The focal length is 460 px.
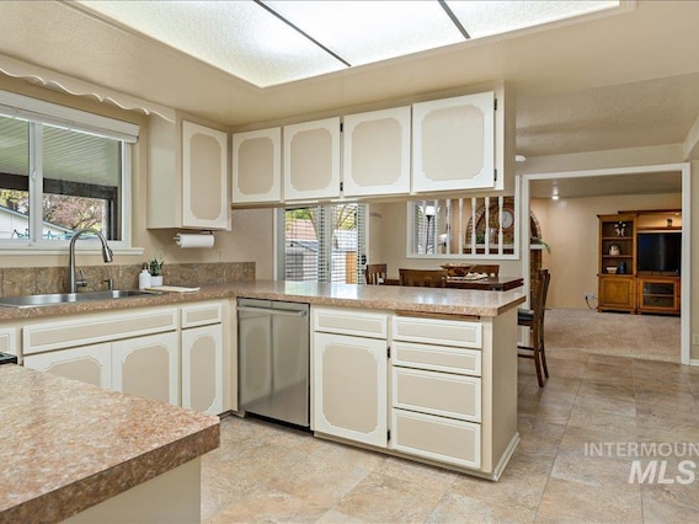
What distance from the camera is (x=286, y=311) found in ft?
9.76

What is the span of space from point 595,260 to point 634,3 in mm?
8953

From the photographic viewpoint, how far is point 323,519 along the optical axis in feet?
6.63

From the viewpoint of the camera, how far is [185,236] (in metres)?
3.43

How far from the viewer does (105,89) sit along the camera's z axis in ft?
9.42

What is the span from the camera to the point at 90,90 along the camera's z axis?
2.81 metres

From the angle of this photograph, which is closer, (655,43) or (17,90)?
(655,43)

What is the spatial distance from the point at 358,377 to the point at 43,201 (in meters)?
2.25

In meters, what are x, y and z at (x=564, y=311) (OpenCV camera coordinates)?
(4.35, 1.01, 9.36)

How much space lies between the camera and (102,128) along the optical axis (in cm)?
316

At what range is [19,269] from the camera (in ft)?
8.88

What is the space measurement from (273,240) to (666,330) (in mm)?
6357

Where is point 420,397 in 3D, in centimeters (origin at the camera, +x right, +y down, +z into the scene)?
(38, 73, 249)

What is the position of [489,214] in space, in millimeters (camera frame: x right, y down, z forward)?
(2120, -719, 7023)

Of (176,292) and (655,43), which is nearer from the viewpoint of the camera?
(655,43)

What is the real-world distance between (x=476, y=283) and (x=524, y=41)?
7.95 ft

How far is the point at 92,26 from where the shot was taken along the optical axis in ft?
6.95

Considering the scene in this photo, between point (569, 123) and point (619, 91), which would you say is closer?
point (619, 91)

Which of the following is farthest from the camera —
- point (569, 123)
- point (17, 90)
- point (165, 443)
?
point (569, 123)

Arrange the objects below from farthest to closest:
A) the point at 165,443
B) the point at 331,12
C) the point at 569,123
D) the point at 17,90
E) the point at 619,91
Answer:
the point at 569,123, the point at 619,91, the point at 17,90, the point at 331,12, the point at 165,443

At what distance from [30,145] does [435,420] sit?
289cm

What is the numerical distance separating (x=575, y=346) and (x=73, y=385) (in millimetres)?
6018

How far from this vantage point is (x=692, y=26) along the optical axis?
204cm
